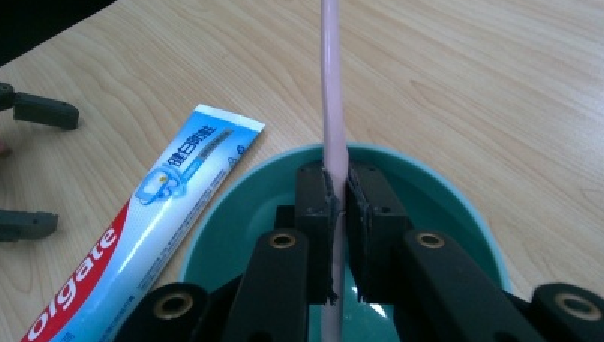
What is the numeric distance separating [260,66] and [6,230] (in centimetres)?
20.4

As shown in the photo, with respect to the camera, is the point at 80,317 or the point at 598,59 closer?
the point at 80,317

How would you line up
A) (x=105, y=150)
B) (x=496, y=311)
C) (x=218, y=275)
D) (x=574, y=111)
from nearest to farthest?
(x=496, y=311) → (x=218, y=275) → (x=574, y=111) → (x=105, y=150)

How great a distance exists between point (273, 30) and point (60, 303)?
253mm

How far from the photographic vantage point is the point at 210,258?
105 millimetres

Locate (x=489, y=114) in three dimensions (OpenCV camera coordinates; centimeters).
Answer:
(12.7, -3.8, 21.7)

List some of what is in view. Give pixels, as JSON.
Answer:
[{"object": "toothbrush", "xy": [331, 80]}]

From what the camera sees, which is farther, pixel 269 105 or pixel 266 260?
pixel 269 105

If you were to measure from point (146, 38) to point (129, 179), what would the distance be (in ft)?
0.53

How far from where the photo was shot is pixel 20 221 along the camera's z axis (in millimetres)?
201

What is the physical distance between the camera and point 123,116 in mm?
273

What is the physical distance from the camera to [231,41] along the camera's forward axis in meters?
0.30

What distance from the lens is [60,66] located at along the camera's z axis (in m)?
0.32

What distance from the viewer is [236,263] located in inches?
4.00

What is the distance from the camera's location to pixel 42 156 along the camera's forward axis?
0.871 ft

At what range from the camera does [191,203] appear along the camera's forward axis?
19.8cm

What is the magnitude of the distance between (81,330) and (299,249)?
0.15 m

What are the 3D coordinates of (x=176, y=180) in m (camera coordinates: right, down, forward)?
(-0.078, 0.006, 0.203)
